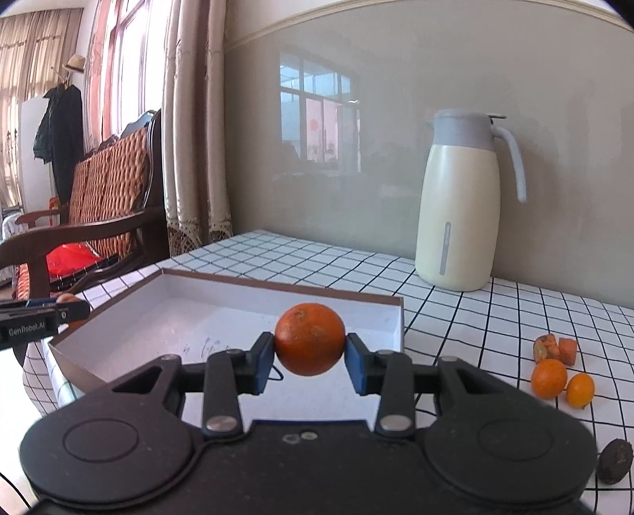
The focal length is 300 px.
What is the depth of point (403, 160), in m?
0.518
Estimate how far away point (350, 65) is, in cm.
50.8
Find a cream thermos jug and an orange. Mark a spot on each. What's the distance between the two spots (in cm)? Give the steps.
Cream thermos jug: pixel (459, 220), depth ≈ 38.3 cm
Orange: pixel (309, 333), depth ≈ 12.9 cm
Offset in the image plane ≈ 23.5 cm
Depth offset = 38.3 - 12.9 = 25.4 cm
Total distance = √(offset in the image plane² + depth offset²) = √(23.5² + 25.4²) = 34.6 cm
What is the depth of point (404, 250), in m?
0.572
